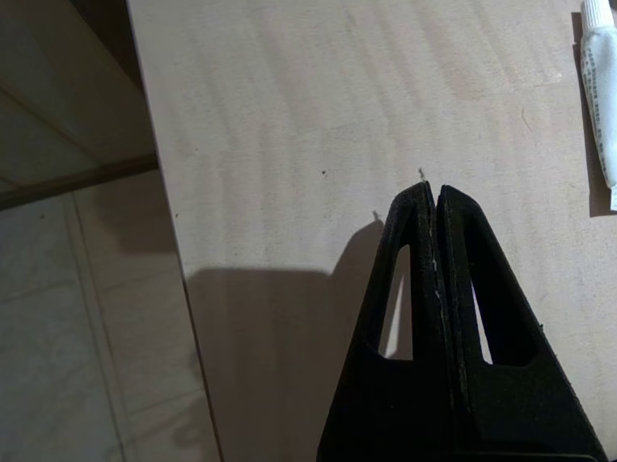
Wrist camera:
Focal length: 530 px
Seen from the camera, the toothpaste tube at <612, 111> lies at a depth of 15.6 centimetres.
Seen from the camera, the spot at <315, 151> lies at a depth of 16.4 centimetres.
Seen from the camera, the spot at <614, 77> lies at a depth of 15.8 centimetres.
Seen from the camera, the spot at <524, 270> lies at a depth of 15.7 centimetres.
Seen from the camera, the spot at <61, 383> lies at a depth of 94.7 centimetres.
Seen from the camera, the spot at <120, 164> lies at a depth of 94.6 centimetres.
